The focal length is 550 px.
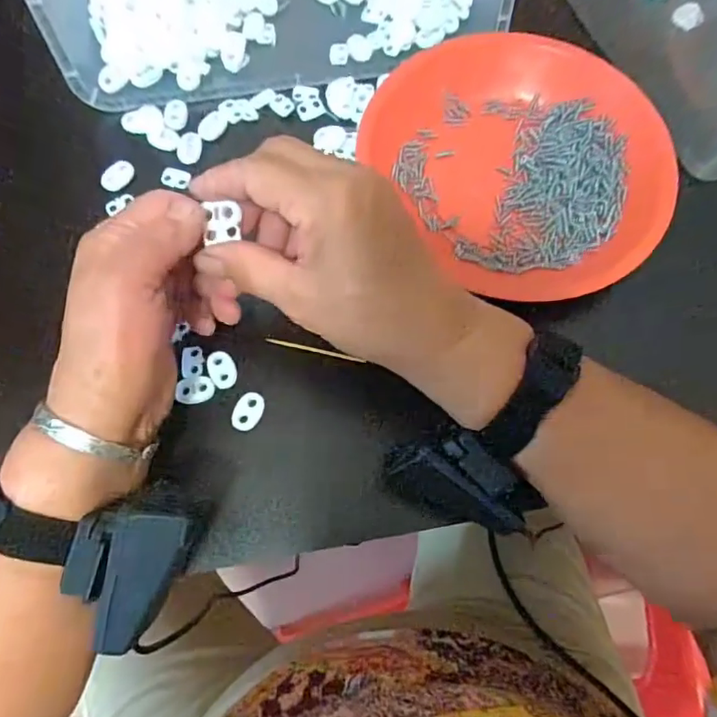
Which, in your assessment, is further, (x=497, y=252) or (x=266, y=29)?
(x=266, y=29)

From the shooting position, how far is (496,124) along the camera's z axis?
37.4 cm

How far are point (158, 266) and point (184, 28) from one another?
0.795ft

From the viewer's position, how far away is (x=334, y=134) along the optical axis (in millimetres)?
368

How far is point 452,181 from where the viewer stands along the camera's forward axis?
362 millimetres

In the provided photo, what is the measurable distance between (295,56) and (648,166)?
0.250 metres

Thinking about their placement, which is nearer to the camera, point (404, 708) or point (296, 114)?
point (404, 708)

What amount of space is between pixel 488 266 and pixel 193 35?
26.2 centimetres

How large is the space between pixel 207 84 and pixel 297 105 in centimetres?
6.3

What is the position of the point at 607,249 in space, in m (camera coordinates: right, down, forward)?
(0.151, -0.066, 0.331)

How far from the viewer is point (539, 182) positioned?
355 mm

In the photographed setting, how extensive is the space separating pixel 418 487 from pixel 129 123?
12.09 inches

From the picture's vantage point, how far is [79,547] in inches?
8.96

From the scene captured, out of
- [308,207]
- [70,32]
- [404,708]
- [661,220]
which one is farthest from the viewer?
[70,32]

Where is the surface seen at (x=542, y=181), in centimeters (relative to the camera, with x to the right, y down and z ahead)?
(12.0, -11.5, 35.5)

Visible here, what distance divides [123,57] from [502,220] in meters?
0.279

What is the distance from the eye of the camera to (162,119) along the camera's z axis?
37.0 cm

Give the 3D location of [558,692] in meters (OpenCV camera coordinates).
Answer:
(0.127, 0.212, 0.346)

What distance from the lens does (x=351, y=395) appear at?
1.060 ft

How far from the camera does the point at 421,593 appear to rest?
0.533 m

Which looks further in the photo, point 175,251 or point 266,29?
point 266,29

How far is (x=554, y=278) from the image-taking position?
1.065 feet

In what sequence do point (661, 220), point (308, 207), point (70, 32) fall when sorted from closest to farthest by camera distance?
point (308, 207) < point (661, 220) < point (70, 32)
